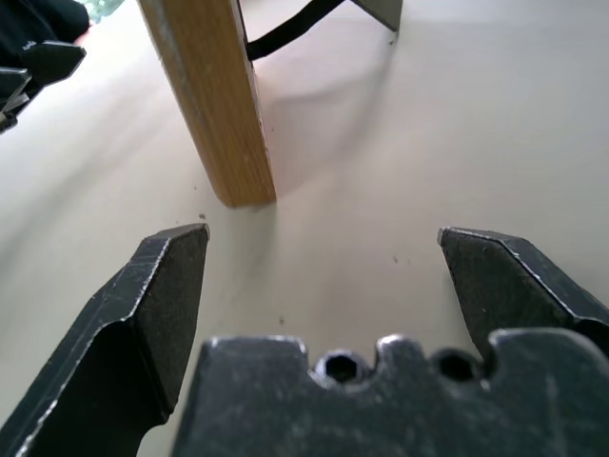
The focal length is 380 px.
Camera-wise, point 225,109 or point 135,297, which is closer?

point 135,297

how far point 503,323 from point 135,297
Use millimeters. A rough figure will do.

about 69 millimeters

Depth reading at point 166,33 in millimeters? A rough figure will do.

about 115 millimeters

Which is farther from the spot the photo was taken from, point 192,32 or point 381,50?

point 381,50

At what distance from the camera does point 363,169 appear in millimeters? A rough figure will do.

about 149 millimeters

